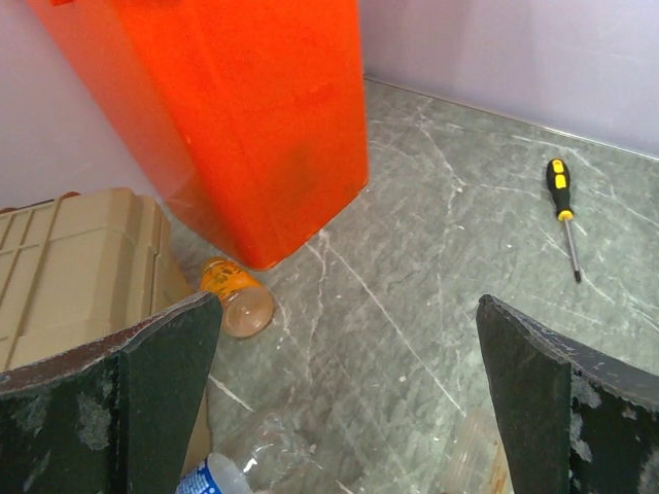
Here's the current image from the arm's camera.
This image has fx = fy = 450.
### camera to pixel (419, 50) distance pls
0.824 metres

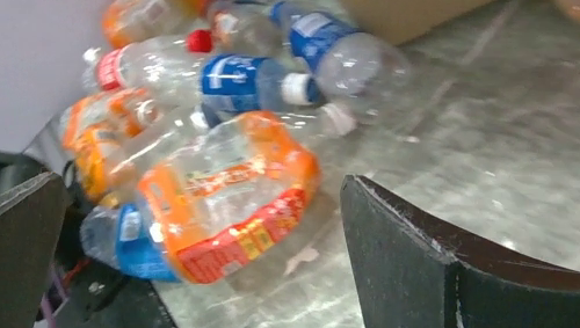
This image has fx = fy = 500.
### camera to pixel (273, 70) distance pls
0.493 metres

